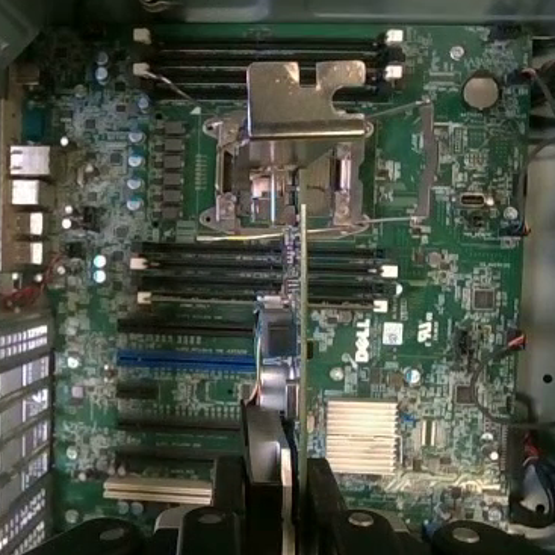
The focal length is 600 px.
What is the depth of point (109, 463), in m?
0.376
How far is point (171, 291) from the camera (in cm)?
36.3
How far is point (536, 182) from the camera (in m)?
0.355
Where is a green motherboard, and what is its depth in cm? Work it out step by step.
Pixel: (156, 289)
Opposite edges: (64, 276), (520, 274)
Size in pixels = √((520 − 64)² + (276 − 274)²) = 456 px
True size ≈ 27.6 cm
Depth = focal length × true size ÷ size in pixels = 600 × 27.6 ÷ 456 = 36.3 cm
